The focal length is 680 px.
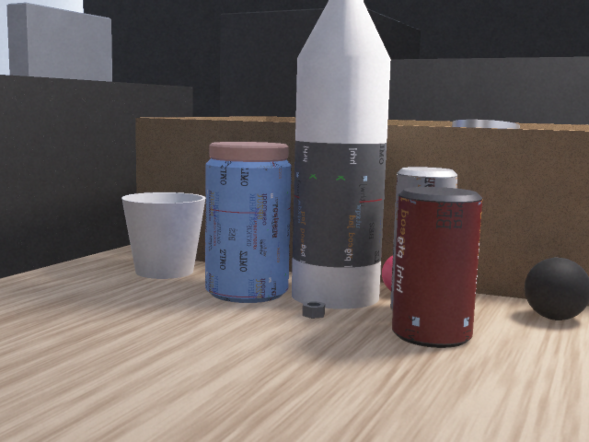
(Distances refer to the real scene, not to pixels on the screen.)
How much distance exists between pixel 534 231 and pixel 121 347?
41.3 centimetres

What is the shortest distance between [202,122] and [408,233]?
344 millimetres

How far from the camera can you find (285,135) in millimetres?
755

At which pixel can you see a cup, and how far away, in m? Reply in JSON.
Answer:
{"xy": [164, 232], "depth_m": 0.714}

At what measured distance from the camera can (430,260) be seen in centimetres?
52.7

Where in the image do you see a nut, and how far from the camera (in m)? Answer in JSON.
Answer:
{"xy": [313, 309], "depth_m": 0.605}

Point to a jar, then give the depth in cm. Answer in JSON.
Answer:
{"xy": [248, 221], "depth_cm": 63.0}

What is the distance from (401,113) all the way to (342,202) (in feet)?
2.369

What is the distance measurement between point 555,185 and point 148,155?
462 mm

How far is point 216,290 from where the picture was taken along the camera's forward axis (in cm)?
65.1

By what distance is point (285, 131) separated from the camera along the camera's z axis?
0.755 meters

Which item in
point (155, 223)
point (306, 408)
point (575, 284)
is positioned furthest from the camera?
point (155, 223)

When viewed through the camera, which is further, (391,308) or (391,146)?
(391,146)

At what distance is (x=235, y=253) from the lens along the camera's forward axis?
0.636 m

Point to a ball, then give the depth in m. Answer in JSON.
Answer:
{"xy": [558, 288], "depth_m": 0.595}

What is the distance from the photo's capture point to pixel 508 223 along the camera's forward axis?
2.250 feet

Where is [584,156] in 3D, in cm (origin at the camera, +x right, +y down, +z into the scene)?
(27.7, -6.2, 65.2)

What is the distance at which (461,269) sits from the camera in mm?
529

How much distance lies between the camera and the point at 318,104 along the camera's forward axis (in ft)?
2.014

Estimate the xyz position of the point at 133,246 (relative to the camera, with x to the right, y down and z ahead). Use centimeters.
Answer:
(-17.5, 2.8, 73.2)

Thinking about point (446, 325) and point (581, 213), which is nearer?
point (446, 325)
